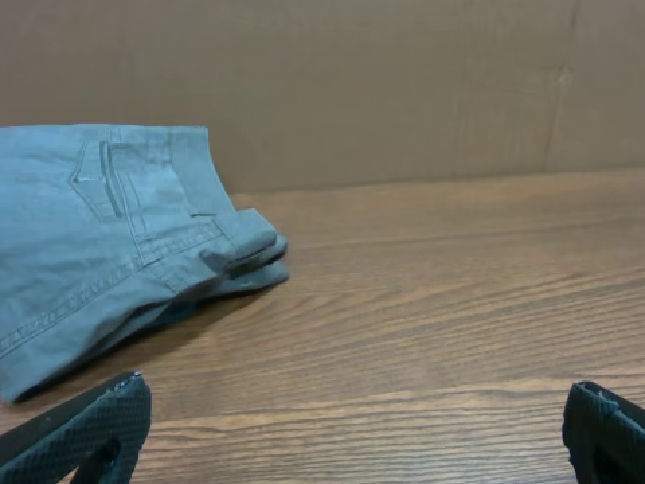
The along-axis distance from the fingertips to the grey garment located at (88,227) works out to 21.8 cm.
The TCP must translate sideways to align with the grey garment located at (88,227), by 19.8 cm to the left.
